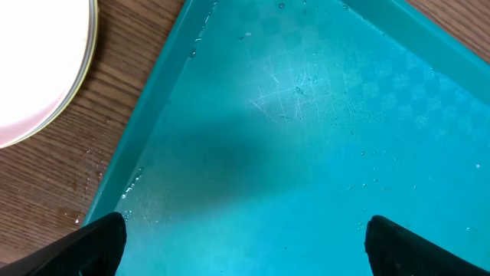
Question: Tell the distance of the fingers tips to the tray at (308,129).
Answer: 0.116 meters

